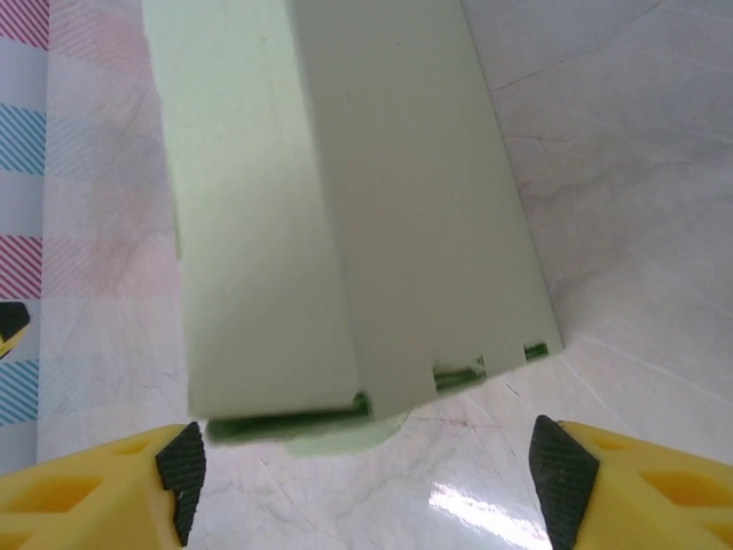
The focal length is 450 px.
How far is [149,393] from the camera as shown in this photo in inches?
13.68

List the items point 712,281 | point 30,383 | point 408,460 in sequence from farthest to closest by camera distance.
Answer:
1. point 30,383
2. point 408,460
3. point 712,281

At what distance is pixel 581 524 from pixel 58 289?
600mm

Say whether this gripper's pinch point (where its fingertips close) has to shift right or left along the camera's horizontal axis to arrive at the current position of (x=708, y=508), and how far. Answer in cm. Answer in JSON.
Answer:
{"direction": "right", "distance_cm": 4.4}

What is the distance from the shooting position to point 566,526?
3.10 inches

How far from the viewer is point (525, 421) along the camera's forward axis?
0.15 meters

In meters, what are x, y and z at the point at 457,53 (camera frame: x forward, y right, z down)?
(0.145, 0.031, -0.072)

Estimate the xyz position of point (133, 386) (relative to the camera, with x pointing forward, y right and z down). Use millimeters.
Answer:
(369, -188, 91)

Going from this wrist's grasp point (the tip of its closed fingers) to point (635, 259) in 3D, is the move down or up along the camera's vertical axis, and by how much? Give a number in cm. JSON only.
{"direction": "up", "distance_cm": 4.0}

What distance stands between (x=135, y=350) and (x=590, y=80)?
1.195ft

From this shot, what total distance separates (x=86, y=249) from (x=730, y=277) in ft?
1.67

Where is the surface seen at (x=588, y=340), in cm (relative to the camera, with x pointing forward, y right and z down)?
(13.3, 6.8, 1.9)

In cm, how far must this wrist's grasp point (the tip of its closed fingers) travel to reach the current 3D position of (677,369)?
8.7

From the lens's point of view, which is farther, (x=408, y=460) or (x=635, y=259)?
(x=408, y=460)

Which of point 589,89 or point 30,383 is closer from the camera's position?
point 589,89

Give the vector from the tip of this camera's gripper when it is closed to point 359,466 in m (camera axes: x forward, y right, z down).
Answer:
(0.103, -0.002, 0.048)

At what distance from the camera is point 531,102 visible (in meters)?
0.15

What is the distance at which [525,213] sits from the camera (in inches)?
5.79

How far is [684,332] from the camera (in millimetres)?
117

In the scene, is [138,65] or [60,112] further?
[60,112]

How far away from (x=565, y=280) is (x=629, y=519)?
8.8 centimetres

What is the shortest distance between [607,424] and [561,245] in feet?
0.18

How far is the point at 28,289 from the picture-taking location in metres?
0.62

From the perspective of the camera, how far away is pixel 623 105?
0.419 ft

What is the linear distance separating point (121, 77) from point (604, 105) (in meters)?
0.41

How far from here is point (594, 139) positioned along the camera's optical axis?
133mm

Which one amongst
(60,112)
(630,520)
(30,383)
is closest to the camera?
(630,520)
